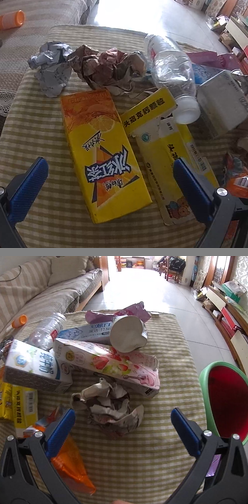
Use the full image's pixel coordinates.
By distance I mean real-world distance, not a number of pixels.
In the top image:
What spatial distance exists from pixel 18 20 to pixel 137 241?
1.985 feet

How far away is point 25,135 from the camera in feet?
0.529

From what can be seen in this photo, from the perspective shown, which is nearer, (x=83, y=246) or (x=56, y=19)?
(x=83, y=246)

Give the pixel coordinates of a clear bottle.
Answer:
[171,72]

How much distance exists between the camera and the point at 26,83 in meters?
0.193

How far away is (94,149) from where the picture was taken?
137 millimetres

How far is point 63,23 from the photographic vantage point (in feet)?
1.338

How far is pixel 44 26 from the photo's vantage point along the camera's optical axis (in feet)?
1.180

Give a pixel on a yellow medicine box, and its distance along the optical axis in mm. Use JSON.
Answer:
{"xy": [164, 138], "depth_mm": 162}

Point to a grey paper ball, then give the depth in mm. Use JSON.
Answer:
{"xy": [53, 67], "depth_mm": 171}

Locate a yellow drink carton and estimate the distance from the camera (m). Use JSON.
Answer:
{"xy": [103, 153], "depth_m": 0.137}

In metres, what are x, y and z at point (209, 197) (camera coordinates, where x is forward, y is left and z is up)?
(0.067, -0.046, -0.040)

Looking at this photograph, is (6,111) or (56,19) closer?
(6,111)

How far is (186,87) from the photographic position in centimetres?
16.4

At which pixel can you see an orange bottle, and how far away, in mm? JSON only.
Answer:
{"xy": [10, 19], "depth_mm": 301}

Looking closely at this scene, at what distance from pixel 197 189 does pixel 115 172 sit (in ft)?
0.242

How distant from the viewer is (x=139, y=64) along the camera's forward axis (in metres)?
0.161

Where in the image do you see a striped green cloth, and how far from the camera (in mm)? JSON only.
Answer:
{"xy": [50, 123], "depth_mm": 177}

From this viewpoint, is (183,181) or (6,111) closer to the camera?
(183,181)

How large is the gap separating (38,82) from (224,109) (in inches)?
9.28

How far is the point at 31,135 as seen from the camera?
6.45 inches

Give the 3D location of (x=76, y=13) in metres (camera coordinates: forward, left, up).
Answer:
(0.489, 0.184, 0.444)

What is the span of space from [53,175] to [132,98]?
14.5 cm
